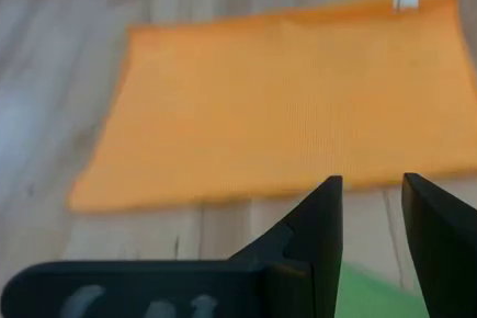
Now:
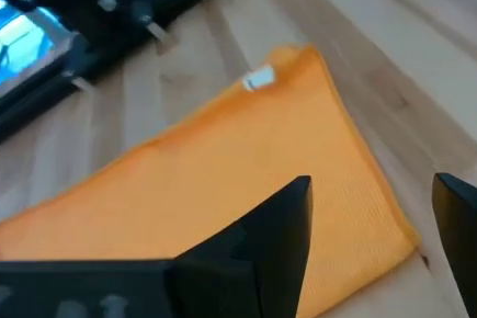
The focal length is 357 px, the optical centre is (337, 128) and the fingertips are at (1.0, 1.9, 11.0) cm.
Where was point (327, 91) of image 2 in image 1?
[453, 31]
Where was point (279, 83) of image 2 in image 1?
[417, 10]
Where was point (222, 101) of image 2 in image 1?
[364, 7]
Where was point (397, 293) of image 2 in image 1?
[475, 187]
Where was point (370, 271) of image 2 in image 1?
[460, 167]
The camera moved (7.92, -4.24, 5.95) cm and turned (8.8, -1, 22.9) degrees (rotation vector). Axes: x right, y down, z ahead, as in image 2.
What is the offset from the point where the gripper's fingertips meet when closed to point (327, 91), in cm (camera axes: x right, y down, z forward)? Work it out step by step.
In image 1: (453, 31)
Lens distortion: small
Corrected for the turn = (453, 31) rotated by (-8.8, 1, -22.9) degrees = (420, 49)
Shift in x = 420 - 327 = 93 px
Pixels from centre = 420 - 337 = 83 px
Depth = (focal length * move right - pixels from centre * move ahead) / shift = (357 * 7.92 - 83 * 5.95) / 93 = (2827.44 - 493.85) / 93 = 2333.59 / 93 = 25.1 cm
Right of the camera = (x - centre x) * depth / focal length = (327 - 337) * 25.1 / 357 = -0.7 cm
Down from the camera = (y - centre y) * depth / focal length = (91 - 128) * 25.1 / 357 = -2.6 cm
Offset = (right, down, depth) - fingertips = (-0.7, -2.6, 25.1) - (1.0, 1.9, 11.0) = (-1.7, -4.5, 14.1) cm
Between the fingers? no
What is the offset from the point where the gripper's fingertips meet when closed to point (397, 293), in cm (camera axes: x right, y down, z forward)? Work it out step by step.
In image 1: (475, 187)
Lens distortion: small
Corrected for the turn = (475, 187) rotated by (-8.8, 1, -22.9) degrees = (509, 182)
Shift in x = 509 - 397 = 112 px
Pixels from centre = 509 - 337 = 172 px
Depth = (focal length * move right - pixels from centre * move ahead) / shift = (357 * 7.92 - 172 * 5.95) / 112 = (2827.44 - 1023.4) / 112 = 1804.04 / 112 = 16.1 cm
Right of the camera = (x - centre x) * depth / focal length = (397 - 337) * 16.1 / 357 = 2.7 cm
Down from the camera = (y - centre y) * depth / focal length = (293 - 128) * 16.1 / 357 = 7.4 cm
Offset = (right, down, depth) - fingertips = (2.7, 7.4, 16.1) - (1.0, 1.9, 11.0) = (1.7, 5.5, 5.1) cm
Between the fingers? no
